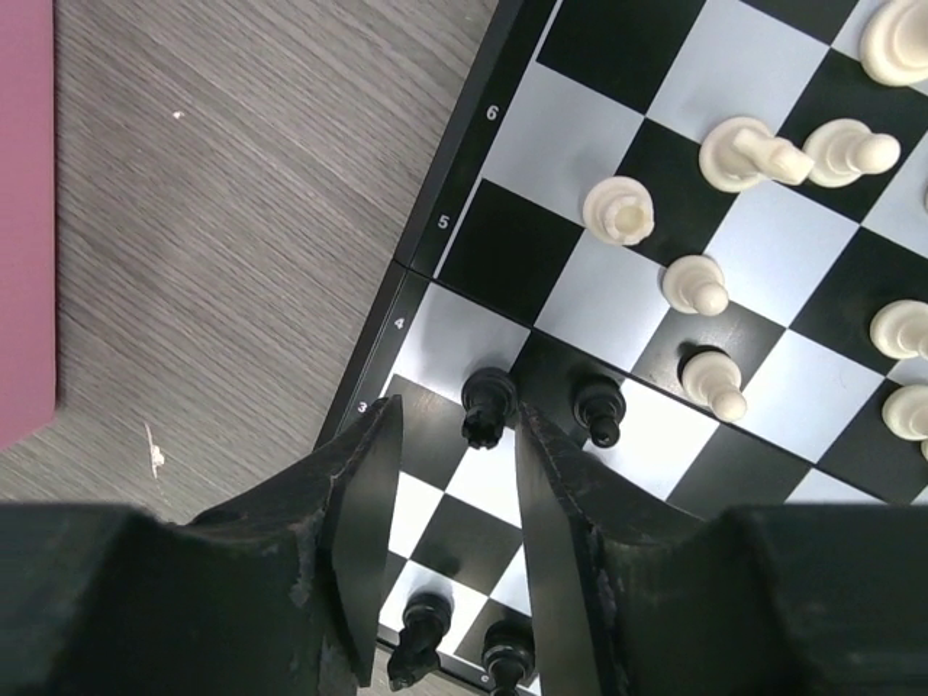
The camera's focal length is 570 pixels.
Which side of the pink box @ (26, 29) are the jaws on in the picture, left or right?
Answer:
Right
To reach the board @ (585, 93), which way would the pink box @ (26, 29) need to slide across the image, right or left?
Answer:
Right
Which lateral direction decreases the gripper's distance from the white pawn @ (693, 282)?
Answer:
Right
